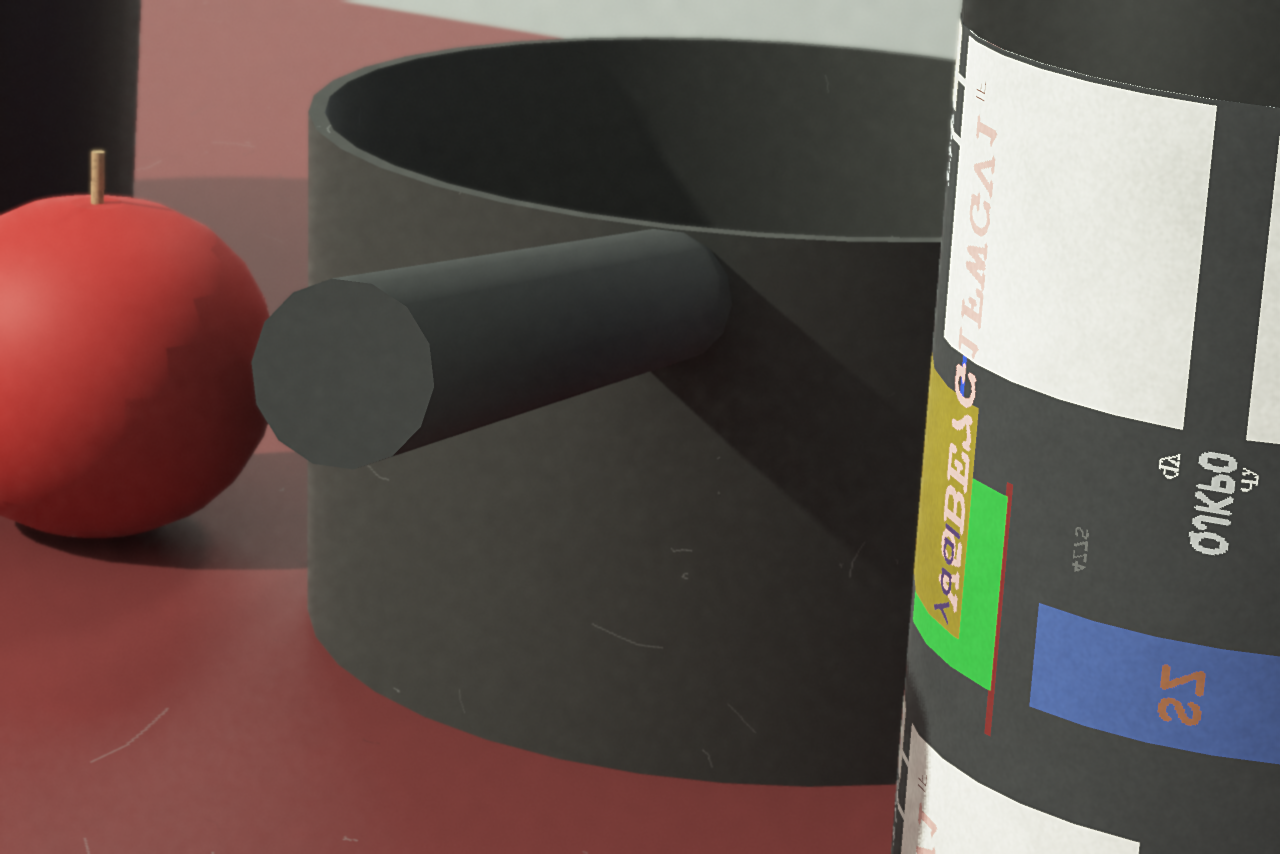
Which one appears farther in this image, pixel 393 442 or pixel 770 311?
pixel 770 311

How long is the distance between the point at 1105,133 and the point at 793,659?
0.688 feet

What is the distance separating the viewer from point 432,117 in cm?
69.1

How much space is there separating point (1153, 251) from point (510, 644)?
22.9 cm

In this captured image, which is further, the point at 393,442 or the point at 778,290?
the point at 778,290

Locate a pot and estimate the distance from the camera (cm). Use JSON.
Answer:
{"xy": [657, 498], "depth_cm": 57.6}

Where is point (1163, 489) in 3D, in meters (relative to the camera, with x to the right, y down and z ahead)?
(0.058, 0.007, 0.392)

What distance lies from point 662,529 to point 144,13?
68.4cm

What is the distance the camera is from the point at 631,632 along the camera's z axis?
0.585m

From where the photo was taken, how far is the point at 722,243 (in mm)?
561

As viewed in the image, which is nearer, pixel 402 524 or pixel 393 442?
pixel 393 442

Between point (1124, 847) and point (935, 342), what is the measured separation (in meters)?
0.066

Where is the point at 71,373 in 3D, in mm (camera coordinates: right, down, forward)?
(-106, -10, 655)

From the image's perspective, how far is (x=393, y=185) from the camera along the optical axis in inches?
23.24

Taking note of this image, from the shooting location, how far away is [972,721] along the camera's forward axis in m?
0.419

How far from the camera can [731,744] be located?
1.929 feet

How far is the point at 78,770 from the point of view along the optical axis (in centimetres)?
58.0

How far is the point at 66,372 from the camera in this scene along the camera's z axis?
655 millimetres
